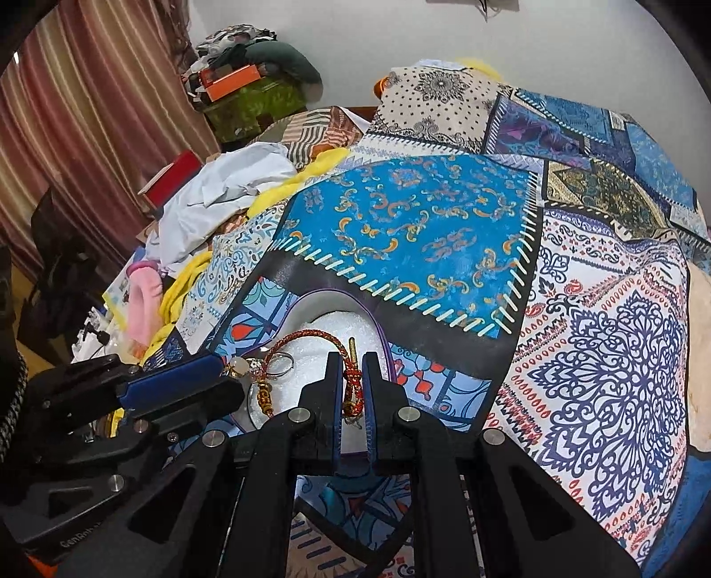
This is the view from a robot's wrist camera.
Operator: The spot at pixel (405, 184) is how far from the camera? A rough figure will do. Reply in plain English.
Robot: Measured from the camera, the spot at pixel (405, 184) is 0.24 meters away.
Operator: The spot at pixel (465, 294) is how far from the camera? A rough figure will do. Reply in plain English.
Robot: Measured from the camera, the spot at pixel (465, 294) is 0.18 meters away.
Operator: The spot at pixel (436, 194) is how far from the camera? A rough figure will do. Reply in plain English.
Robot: Measured from the camera, the spot at pixel (436, 194) is 0.23 meters away.
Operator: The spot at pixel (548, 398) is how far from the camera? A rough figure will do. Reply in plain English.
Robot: Measured from the camera, the spot at pixel (548, 398) is 0.10 meters away.
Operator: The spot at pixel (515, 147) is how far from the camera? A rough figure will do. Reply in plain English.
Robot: Measured from the camera, the spot at pixel (515, 147) is 0.37 meters away.
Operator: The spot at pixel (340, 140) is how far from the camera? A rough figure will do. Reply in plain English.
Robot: Measured from the camera, the spot at pixel (340, 140) is 0.80 meters away.
